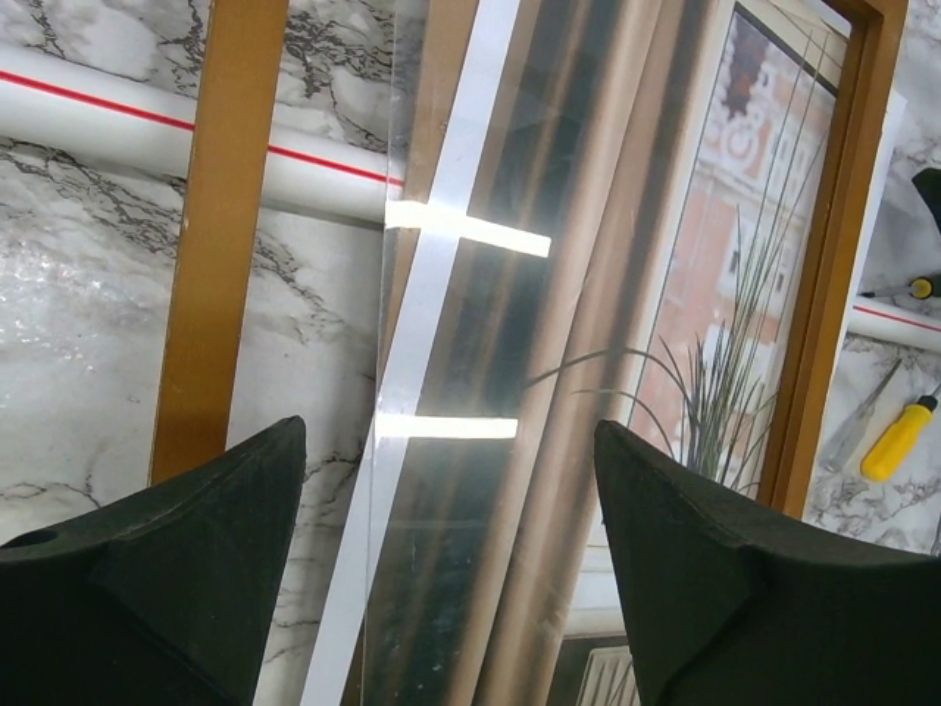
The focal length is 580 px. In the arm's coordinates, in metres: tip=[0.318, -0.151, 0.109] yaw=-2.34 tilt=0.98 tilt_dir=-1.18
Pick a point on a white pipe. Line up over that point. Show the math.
White pipe: at (66, 106)
Where the gripper would land: (338, 405)
Gap right in the image: about -0.087 m
Gap up in the image: about 0.091 m
Image right, in the arm's axes = (cos(yaw), sin(yaw)) = (cos(-2.34), sin(-2.34)) = (-0.696, -0.718)
Image up, in the arm's axes = (-sin(yaw), cos(yaw)) = (0.718, -0.696)
Move = gap right * image right + gap up * image up = -0.087 * (-0.696, -0.718) + 0.091 * (0.718, -0.696) = (0.126, -0.001) m
Target = tip + move = (0.318, -0.151) + (0.126, -0.001) = (0.444, -0.152) m
Distance to move = sqrt(0.126^2 + (-0.001)^2) = 0.126 m
Already lined up (within 0.02 m)? 0.126 >= 0.02, so no
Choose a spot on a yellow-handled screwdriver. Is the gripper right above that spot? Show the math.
Yellow-handled screwdriver: at (900, 437)
Where the gripper would land: (338, 405)
Gap right in the image: about 0.438 m
Gap up in the image: about -0.047 m
Image right, in the arm's axes = (cos(yaw), sin(yaw)) = (cos(-2.34), sin(-2.34)) = (-0.696, -0.718)
Image up, in the arm's axes = (-sin(yaw), cos(yaw)) = (0.718, -0.696)
Move = gap right * image right + gap up * image up = 0.438 * (-0.696, -0.718) + (-0.047) * (0.718, -0.696) = (-0.339, -0.282) m
Target = tip + move = (0.318, -0.151) + (-0.339, -0.282) = (-0.021, -0.433) m
Distance to move = sqrt((-0.339)^2 + (-0.282)^2) = 0.441 m
Lined up (within 0.02 m)? 0.441 >= 0.02, so no
